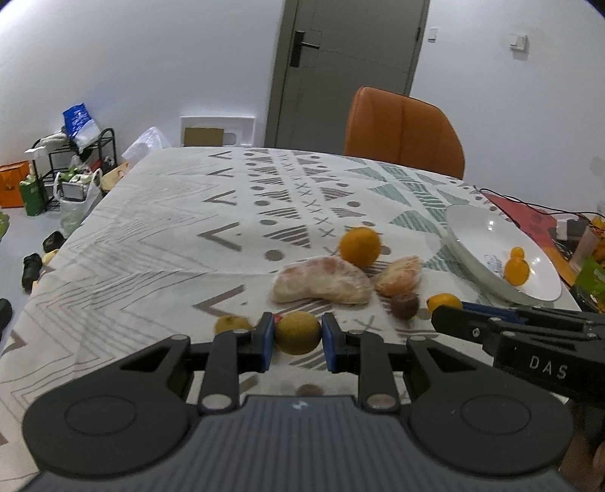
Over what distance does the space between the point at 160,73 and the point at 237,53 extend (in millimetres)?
484

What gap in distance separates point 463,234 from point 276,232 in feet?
0.888

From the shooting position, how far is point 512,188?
91.0 centimetres

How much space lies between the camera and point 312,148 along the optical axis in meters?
1.761

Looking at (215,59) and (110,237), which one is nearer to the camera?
(110,237)

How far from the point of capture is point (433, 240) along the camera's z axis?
344 mm

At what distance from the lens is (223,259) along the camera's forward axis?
258 mm

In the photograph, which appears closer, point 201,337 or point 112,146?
point 201,337

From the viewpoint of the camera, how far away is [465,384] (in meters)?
0.060

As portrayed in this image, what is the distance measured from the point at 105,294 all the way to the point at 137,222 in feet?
0.359

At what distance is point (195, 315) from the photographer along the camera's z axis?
0.203m

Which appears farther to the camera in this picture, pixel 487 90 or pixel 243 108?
pixel 243 108

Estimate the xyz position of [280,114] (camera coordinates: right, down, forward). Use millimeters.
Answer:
(-121, -855, 1594)

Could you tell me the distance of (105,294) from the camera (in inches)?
7.78

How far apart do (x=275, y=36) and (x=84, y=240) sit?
5.307 ft

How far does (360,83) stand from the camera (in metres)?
1.522

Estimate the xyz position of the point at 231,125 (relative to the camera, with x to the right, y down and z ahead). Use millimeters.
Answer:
(-421, -777, 1564)

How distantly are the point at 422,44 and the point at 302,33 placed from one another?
2.630 ft

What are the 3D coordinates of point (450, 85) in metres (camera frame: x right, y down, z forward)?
(0.834, -0.928, 1.194)

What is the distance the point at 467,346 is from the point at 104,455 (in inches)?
10.58

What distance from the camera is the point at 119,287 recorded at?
0.208 metres

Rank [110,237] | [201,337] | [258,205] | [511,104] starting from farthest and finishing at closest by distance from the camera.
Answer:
[511,104], [258,205], [110,237], [201,337]

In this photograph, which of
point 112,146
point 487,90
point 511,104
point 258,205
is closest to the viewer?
point 258,205
